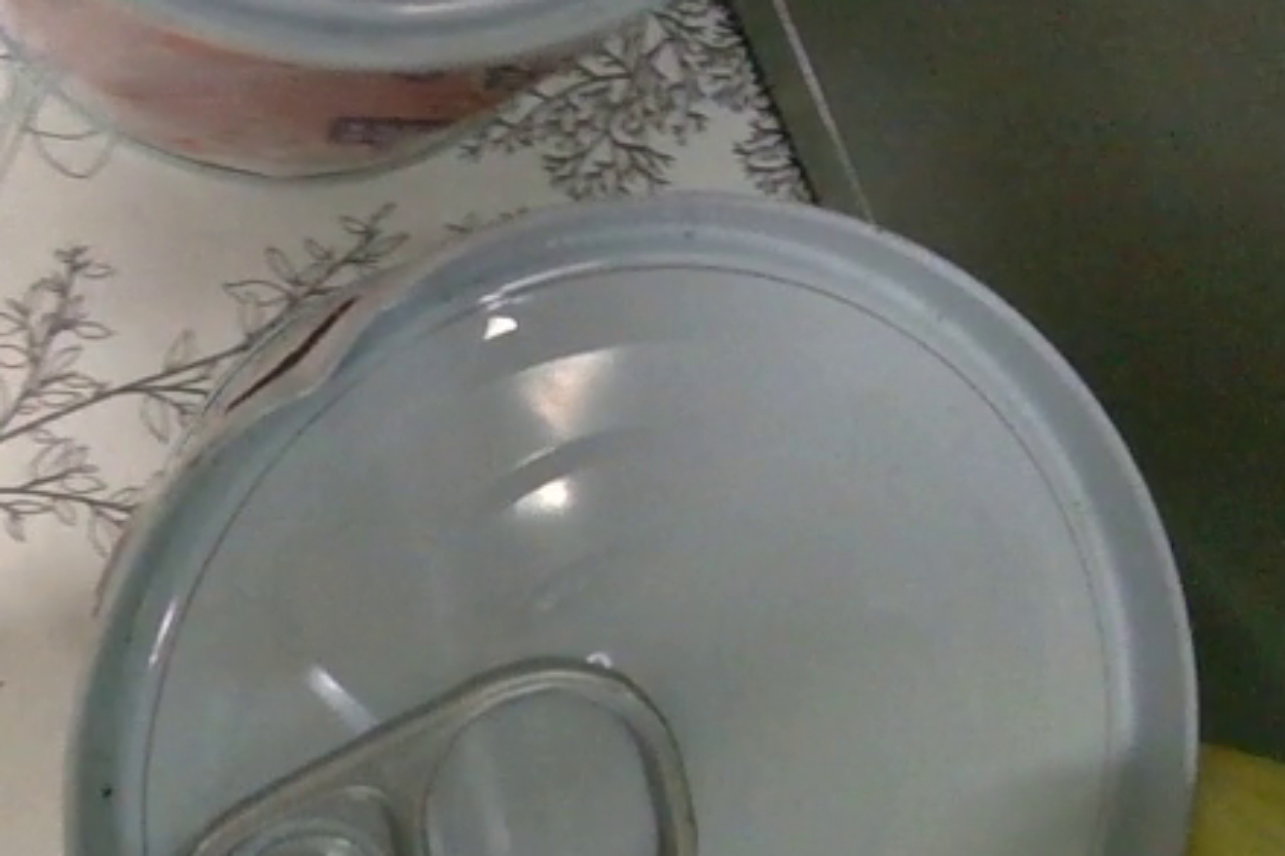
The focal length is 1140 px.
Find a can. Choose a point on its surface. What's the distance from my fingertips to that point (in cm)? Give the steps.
Where the fingertips would meet: at (516, 806), depth ~ 9.4 cm
Can: at (643, 673), depth ~ 8.0 cm
Forward = object depth - fingertip depth = 8.0 - 9.4 = -1.4 cm
Right of the fingertips ~ 0.9 cm
Down from the fingertips ~ -1.4 cm
Total distance = sqrt(forward**2 + right**2 + down**2) = sqrt((-1.4)**2 + 0.9**2 + (-1.4)**2) = 2.2 cm
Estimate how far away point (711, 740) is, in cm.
8.1
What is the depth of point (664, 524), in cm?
8.1
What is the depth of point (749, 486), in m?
0.08
